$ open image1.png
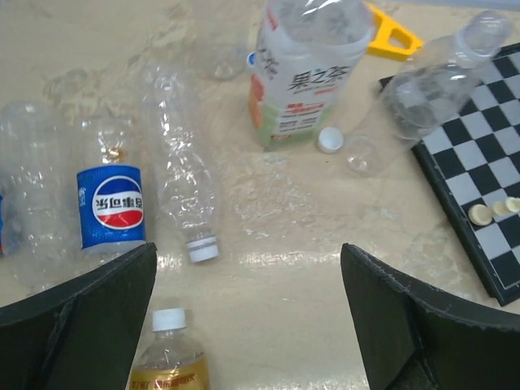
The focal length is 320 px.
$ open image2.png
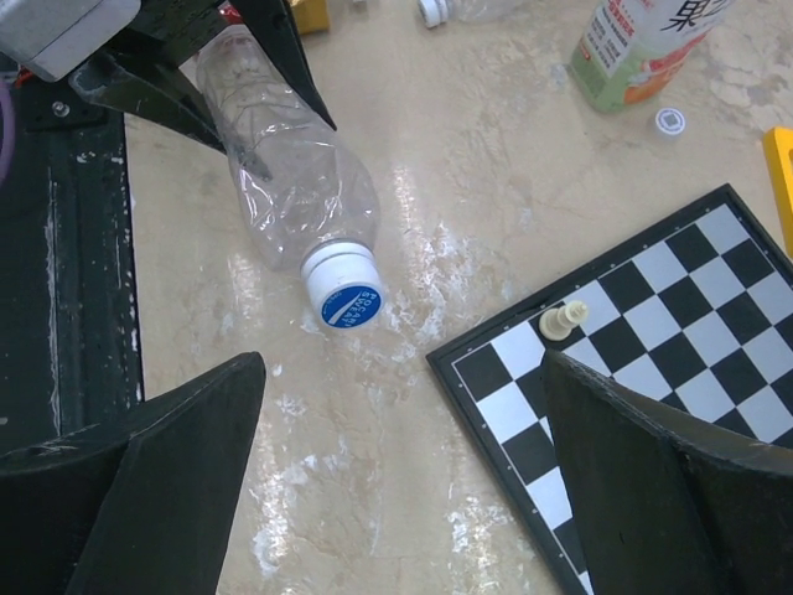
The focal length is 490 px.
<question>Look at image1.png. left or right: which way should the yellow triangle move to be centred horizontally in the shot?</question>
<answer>left</answer>
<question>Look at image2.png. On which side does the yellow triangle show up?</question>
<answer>right</answer>
